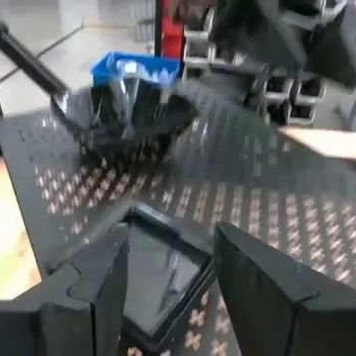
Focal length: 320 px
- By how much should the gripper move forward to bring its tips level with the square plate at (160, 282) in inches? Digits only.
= 1.5
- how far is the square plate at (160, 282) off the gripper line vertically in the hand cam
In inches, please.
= down: 2.0
